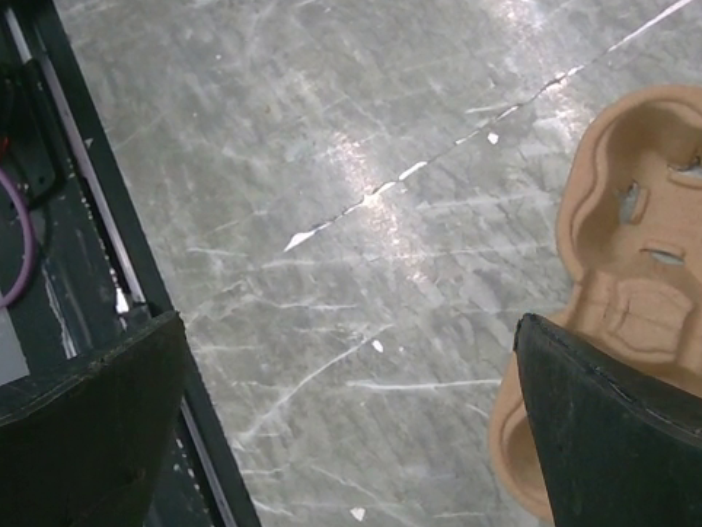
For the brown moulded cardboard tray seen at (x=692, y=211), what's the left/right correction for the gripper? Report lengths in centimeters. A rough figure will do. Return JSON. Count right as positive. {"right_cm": 17}
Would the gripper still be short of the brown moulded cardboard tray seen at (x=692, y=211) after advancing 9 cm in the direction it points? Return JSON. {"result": true}
